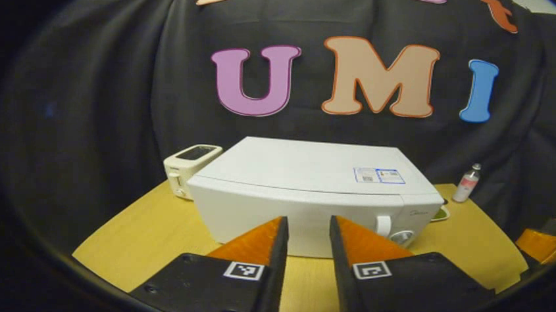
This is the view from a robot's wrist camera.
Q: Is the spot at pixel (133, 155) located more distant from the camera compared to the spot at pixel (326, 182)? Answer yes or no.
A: yes
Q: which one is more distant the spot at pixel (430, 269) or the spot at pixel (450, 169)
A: My answer is the spot at pixel (450, 169).
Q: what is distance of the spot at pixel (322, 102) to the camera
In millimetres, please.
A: Depth: 612 millimetres.
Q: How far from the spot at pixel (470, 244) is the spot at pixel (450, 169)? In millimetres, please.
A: Approximately 357 millimetres.
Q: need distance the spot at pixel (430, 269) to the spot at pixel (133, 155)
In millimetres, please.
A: 953 millimetres
